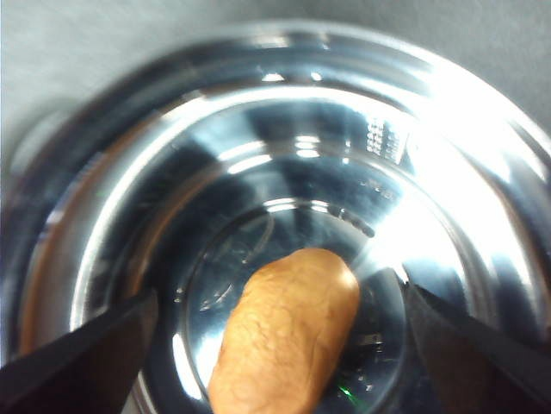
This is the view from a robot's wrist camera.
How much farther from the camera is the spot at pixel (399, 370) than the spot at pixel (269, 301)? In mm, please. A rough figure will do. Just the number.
44

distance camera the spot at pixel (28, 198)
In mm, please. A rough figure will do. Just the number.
170

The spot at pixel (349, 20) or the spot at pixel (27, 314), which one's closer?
spot at pixel (27, 314)

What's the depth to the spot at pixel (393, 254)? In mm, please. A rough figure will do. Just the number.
216

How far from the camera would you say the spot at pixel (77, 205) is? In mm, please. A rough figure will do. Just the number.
186

